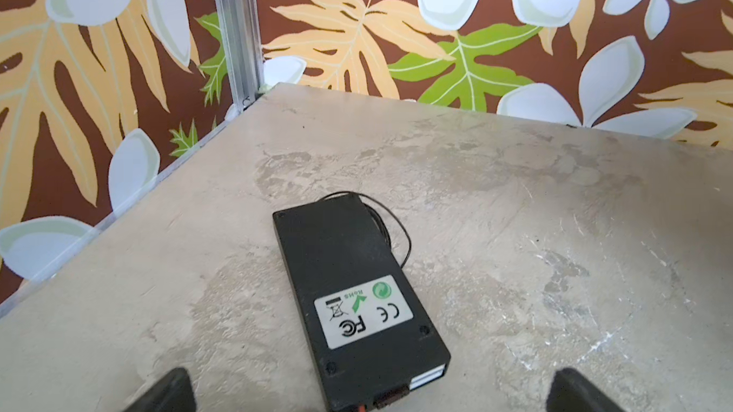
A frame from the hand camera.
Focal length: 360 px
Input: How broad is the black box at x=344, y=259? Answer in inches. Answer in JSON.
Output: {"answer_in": 2.6}
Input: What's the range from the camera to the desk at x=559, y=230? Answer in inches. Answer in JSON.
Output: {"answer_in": 12.1}
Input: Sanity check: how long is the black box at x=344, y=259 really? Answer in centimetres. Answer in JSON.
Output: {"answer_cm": 13.9}
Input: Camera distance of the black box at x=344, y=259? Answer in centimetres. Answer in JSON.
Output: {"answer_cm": 23.5}
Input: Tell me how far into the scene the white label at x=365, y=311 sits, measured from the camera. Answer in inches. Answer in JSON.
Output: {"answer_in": 8.2}
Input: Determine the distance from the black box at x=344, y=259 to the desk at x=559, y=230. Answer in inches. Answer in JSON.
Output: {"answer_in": 7.5}
